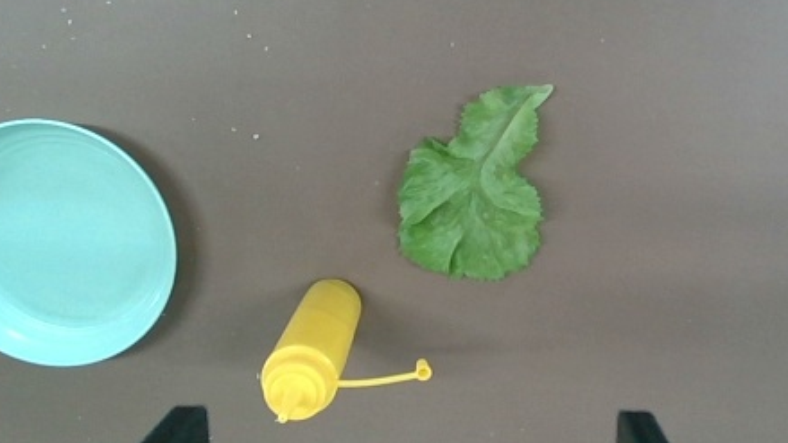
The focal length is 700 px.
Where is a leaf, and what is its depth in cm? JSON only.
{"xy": [471, 212], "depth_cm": 54.5}
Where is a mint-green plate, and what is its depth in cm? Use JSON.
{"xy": [43, 225], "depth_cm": 55.2}
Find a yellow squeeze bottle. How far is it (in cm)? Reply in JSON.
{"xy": [304, 368], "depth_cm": 42.2}
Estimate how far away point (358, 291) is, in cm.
56.6
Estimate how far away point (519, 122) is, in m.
0.53
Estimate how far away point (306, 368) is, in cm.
42.2
